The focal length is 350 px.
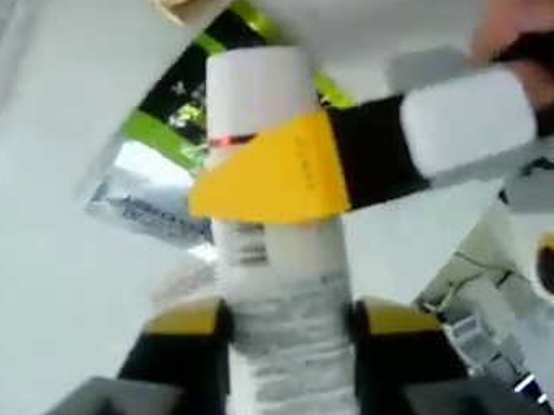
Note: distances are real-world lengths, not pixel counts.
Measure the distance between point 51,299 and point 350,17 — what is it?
32.4 cm

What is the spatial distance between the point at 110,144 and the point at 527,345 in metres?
4.334

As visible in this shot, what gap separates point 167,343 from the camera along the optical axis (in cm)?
8.4

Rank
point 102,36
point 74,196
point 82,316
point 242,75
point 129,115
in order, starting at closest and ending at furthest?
point 242,75 < point 102,36 < point 129,115 < point 74,196 < point 82,316

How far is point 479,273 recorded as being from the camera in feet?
10.237

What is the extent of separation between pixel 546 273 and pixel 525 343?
13.808 ft

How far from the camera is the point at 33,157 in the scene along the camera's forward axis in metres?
0.160

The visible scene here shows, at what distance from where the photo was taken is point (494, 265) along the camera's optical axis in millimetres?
3178

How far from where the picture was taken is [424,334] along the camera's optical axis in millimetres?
84

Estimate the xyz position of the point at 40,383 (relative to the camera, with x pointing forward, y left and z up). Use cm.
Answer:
(41.2, 38.6, -30.8)

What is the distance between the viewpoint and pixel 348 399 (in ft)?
0.377

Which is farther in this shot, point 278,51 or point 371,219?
point 371,219

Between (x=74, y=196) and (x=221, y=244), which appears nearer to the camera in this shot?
(x=221, y=244)

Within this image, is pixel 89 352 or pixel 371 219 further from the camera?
pixel 89 352

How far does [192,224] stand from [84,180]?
79mm

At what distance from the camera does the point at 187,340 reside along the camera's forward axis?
87 millimetres

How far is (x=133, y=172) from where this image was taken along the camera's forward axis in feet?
0.612

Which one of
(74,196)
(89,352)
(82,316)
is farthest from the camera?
(89,352)

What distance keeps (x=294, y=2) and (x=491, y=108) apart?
0.394ft

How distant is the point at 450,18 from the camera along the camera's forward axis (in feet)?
0.572

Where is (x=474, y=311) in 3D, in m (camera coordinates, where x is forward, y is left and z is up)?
(2.885, -1.908, -1.098)

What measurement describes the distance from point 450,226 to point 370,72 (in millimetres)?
268

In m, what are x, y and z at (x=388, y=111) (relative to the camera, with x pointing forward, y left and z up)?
(0.075, -0.026, 0.022)
